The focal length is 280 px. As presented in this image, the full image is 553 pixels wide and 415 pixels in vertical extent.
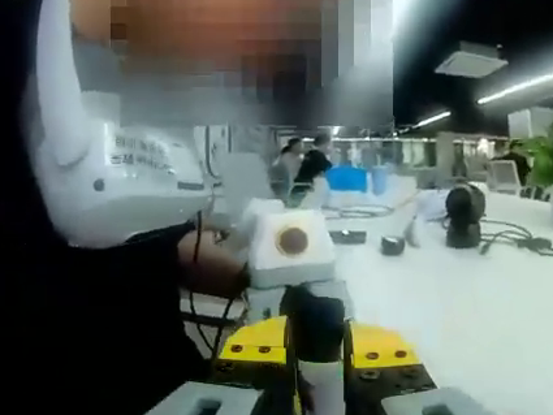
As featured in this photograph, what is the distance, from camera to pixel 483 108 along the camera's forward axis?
379.4 centimetres

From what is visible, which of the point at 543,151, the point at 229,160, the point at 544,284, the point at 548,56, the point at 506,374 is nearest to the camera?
the point at 506,374

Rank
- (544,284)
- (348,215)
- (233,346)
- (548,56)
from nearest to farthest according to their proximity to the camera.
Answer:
1. (233,346)
2. (544,284)
3. (348,215)
4. (548,56)

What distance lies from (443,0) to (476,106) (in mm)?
2933

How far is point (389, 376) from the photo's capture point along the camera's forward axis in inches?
2.54

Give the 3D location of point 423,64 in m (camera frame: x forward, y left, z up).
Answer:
(3.438, -2.209, 2.248)

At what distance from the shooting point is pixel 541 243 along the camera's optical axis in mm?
387

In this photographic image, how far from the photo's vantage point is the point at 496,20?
70.37 inches

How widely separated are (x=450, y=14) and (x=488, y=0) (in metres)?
0.541

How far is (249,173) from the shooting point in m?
1.539

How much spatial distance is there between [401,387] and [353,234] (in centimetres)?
62.6

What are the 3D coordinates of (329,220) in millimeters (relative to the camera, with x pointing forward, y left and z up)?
(894, -174, -43)

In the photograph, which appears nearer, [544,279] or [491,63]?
[544,279]

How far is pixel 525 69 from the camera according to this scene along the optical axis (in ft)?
7.932

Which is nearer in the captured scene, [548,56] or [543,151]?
[543,151]

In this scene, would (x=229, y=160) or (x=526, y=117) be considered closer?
(x=229, y=160)

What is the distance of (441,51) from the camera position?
9.558 ft

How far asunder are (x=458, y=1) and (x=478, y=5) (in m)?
0.230

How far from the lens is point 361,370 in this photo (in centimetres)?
7.1

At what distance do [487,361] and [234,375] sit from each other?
25.5 centimetres

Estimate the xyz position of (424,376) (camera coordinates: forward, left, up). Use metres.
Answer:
(0.059, -0.039, -0.050)

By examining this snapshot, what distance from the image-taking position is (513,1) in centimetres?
137.1
